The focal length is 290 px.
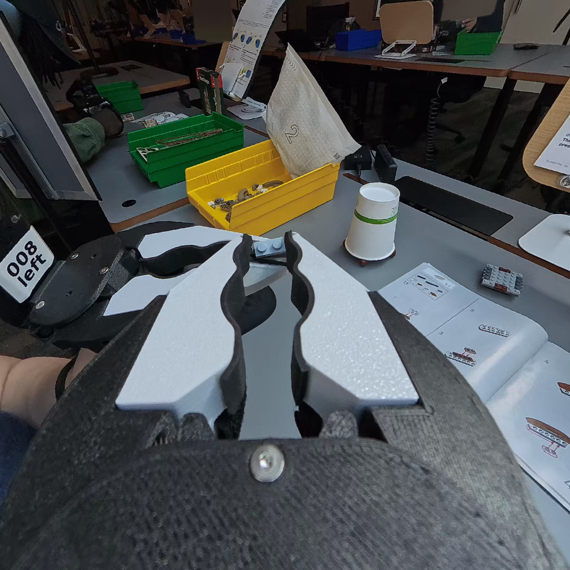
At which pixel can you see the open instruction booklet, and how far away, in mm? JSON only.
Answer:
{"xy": [509, 357], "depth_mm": 390}

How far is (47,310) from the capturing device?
0.166 meters

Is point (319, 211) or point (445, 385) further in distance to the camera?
point (319, 211)

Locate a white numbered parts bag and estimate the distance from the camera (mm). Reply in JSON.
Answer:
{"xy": [304, 126], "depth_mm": 600}

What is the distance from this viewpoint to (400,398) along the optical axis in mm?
68

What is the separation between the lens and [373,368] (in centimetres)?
7.4

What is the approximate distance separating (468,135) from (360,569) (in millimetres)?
3451

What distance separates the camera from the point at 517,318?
42.4 centimetres

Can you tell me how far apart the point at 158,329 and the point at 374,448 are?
0.060 m

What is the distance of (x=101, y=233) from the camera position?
0.988 metres

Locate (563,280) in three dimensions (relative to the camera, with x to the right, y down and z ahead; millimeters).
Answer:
(441, -12, 483)

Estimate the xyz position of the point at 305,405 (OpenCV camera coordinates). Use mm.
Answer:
(23, 144, 368)

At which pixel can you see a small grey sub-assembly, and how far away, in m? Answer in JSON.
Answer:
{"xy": [501, 279], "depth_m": 0.471}

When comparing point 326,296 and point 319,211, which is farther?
point 319,211

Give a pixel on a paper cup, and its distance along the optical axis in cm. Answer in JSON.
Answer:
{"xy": [373, 219], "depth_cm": 46.4}

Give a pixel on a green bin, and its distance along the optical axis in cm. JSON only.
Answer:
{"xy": [185, 148], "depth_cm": 71.0}

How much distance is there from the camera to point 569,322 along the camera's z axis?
43.3cm

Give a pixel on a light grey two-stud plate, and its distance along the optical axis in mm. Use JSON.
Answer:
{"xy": [269, 247], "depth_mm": 153}

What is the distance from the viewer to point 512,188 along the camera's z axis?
1994 millimetres

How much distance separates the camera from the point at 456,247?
54.9 cm

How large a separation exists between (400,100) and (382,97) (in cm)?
138.6

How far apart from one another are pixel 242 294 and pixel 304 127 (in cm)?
60.4

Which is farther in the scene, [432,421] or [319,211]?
[319,211]
